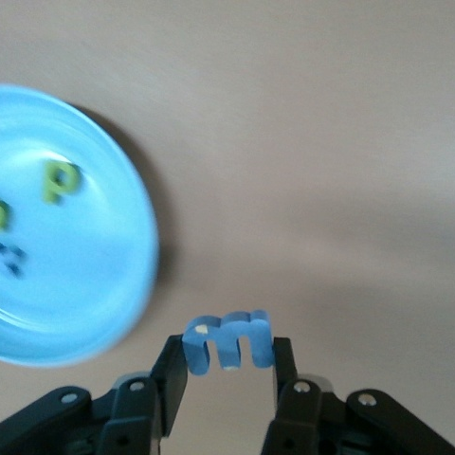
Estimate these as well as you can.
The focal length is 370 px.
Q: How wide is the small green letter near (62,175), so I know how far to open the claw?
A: 0.025 meters
